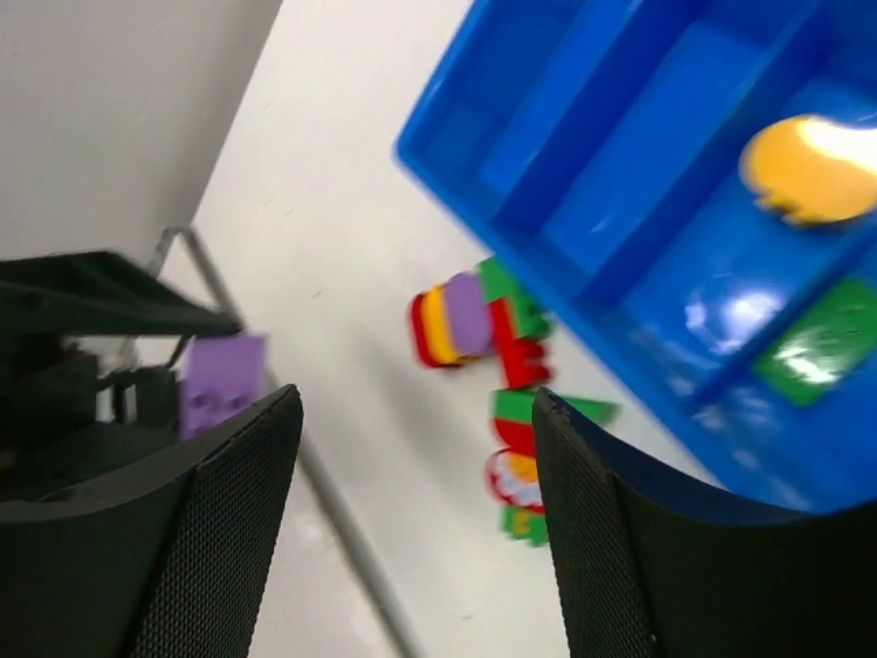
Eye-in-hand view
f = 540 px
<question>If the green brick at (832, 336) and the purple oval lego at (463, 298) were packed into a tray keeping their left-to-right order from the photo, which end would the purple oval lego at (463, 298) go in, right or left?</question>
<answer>Left</answer>
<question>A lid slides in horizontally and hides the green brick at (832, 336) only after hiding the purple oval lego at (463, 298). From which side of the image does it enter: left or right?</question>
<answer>Left</answer>
